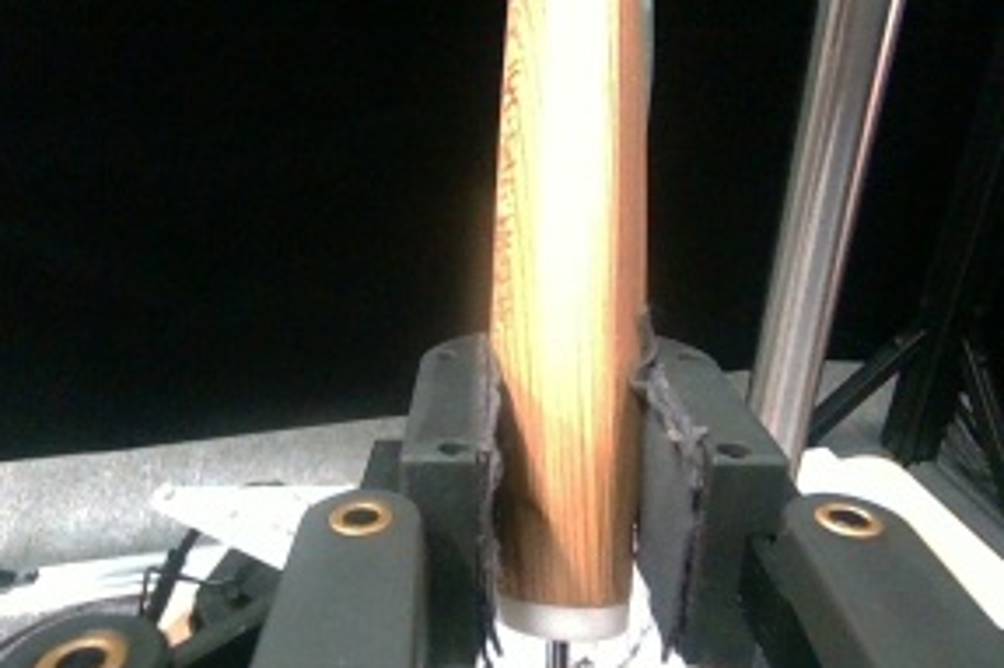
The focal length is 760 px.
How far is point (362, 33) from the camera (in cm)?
105.8
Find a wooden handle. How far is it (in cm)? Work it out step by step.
Position in the image: (575, 71)
Endpoints: (495, 290), (642, 295)
Apparent size = sqrt((642 - 495)^2 + (295 - 290)^2) = 147 px
True size: about 2.0 cm
Distance from the camera = focal length * true size / apparent size = 760 * 2.0 / 147 = 10.3 cm
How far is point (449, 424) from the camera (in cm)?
8.4
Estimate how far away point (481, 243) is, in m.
1.277
